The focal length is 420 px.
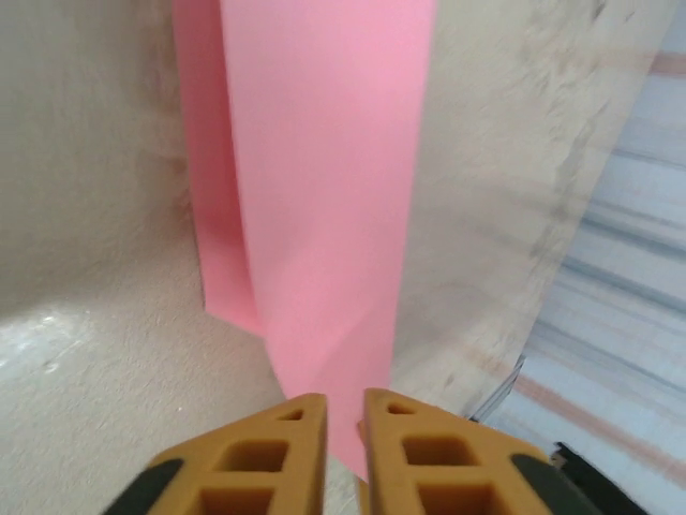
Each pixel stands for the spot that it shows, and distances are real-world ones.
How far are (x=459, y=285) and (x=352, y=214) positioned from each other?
0.534 feet

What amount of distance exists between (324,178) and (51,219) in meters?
0.078

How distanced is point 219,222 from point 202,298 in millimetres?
24

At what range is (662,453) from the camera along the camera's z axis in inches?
24.06

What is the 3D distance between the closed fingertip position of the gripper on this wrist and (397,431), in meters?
0.025

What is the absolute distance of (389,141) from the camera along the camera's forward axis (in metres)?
0.157

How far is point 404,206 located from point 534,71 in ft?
0.433

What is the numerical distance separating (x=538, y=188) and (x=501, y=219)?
73 millimetres

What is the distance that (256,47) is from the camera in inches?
3.97

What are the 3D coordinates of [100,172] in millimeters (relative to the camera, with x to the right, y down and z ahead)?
(-50, -17, 86)

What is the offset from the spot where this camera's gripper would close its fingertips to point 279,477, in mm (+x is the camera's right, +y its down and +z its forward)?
(-9, -3, -35)

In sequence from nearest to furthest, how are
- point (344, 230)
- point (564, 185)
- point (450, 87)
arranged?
point (344, 230)
point (450, 87)
point (564, 185)

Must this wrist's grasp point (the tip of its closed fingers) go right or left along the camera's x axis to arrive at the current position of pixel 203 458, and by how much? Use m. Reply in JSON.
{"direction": "left", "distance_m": 0.022}

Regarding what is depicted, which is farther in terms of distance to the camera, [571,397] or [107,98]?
[571,397]

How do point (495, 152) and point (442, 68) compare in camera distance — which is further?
point (495, 152)

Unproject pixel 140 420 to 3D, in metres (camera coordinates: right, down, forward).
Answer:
(-0.058, 0.048, 0.122)

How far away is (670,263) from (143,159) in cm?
69.0

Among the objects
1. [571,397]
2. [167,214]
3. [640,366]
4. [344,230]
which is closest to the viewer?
[167,214]

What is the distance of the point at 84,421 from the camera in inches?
4.23

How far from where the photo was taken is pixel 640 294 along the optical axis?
59.4cm

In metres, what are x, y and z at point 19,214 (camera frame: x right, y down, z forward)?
(-0.061, -0.008, 0.079)

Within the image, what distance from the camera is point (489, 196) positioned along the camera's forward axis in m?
0.267

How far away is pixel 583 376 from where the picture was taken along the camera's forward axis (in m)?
0.662

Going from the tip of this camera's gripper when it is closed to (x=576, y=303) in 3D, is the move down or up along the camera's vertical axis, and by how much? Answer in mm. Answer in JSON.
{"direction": "down", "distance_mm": 41}

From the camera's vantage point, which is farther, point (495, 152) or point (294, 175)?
point (495, 152)

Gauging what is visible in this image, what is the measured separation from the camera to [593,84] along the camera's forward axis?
348mm

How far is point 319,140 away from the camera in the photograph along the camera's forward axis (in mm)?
129
